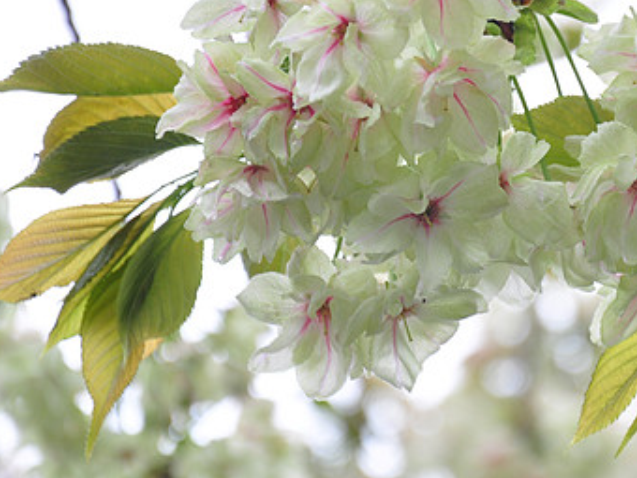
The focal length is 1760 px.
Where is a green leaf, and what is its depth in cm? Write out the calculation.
Pixel: (107, 355)
Edges: (90, 454), (109, 278)
Size in pixels = sqrt((109 - 90)^2 + (454 - 278)^2) = 177 px
Actual size ≈ 5.1 cm
Depth = focal length * actual size / size in pixels = 1760 * 5.1 / 177 = 50.7 cm
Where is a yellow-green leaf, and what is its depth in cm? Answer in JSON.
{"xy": [94, 72], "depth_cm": 49.2}
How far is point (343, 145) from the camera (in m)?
0.426
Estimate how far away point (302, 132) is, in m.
0.424
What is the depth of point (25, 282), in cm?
51.6
